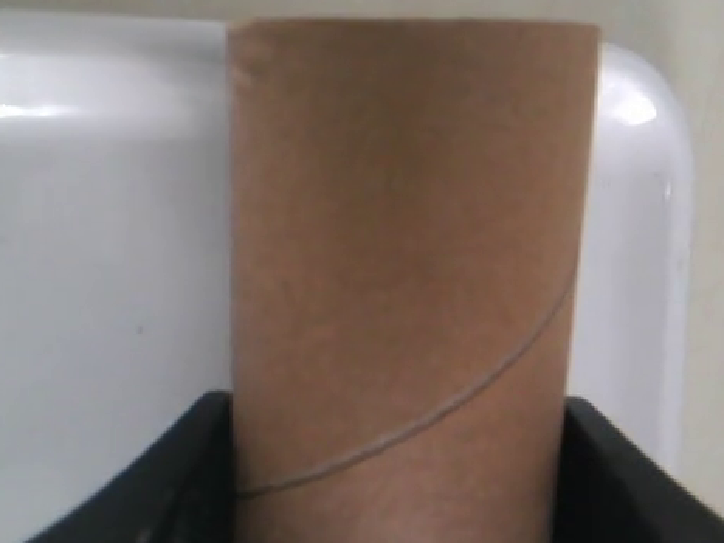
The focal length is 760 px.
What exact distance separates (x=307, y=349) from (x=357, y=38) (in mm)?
37

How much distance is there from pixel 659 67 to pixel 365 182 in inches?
5.20

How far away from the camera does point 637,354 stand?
0.651 ft

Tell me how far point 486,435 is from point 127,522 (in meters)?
0.043

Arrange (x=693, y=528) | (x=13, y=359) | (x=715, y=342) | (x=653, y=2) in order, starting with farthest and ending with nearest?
(x=715, y=342) → (x=653, y=2) → (x=13, y=359) → (x=693, y=528)

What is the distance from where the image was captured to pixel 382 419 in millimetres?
94

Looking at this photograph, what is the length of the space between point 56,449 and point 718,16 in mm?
185

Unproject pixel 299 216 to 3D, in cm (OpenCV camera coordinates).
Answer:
(-0.7, -0.6, 8.9)

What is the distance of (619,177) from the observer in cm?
18.6

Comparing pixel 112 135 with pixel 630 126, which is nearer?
pixel 112 135

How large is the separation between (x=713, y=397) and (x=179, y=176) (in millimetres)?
166

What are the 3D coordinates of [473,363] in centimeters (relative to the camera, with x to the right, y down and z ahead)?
(1.4, 1.1, 9.3)

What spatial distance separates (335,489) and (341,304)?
0.079 feet

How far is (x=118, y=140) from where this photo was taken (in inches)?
5.33

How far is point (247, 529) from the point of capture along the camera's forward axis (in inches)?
4.25

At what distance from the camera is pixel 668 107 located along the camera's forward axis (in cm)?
19.0

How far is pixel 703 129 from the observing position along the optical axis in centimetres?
19.9

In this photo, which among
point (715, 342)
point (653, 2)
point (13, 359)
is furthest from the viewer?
point (715, 342)

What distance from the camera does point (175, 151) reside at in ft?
0.458

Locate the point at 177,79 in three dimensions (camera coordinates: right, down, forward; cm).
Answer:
(-3.3, -3.4, 13.7)

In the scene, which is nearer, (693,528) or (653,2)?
(693,528)

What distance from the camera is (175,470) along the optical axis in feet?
0.302

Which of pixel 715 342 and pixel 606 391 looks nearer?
pixel 606 391
